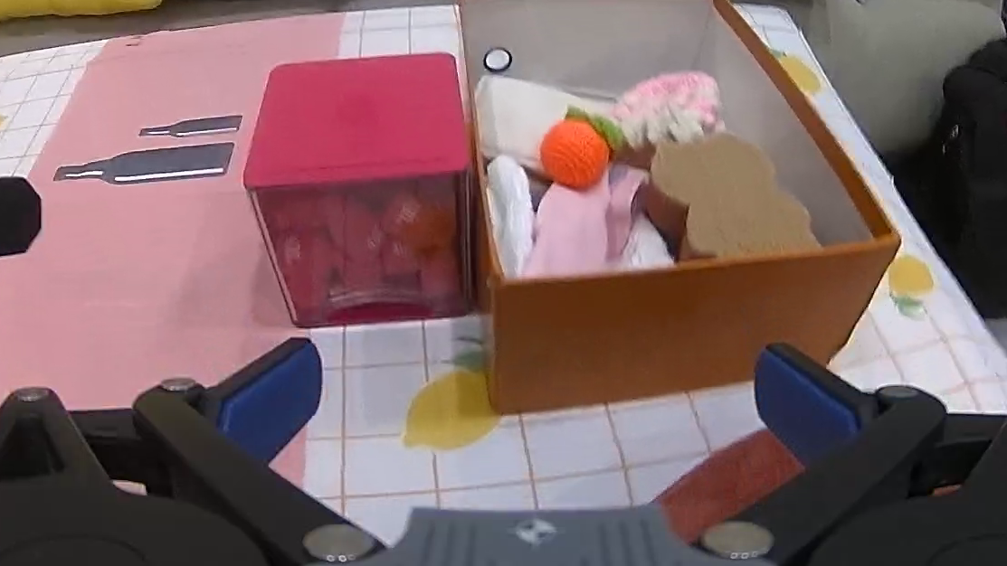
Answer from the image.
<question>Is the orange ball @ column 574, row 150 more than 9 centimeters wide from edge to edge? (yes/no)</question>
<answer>No</answer>
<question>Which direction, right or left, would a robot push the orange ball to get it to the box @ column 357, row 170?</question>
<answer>Left</answer>
